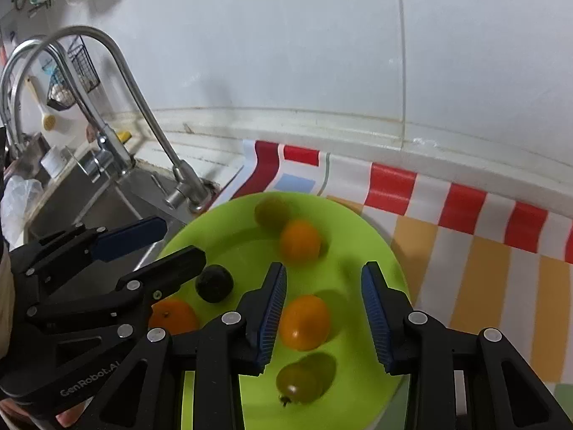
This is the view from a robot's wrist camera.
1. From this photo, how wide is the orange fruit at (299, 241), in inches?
My estimate is 1.3 inches.
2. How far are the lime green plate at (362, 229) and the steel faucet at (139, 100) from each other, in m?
Looks like 0.237 metres.
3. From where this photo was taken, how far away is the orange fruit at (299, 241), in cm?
I'd say 19.0 centimetres.
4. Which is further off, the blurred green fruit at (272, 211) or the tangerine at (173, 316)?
That's the blurred green fruit.
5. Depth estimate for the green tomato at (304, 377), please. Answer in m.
0.123 metres, roughly.
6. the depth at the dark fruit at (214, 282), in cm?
Somewhere near 17.3 centimetres.
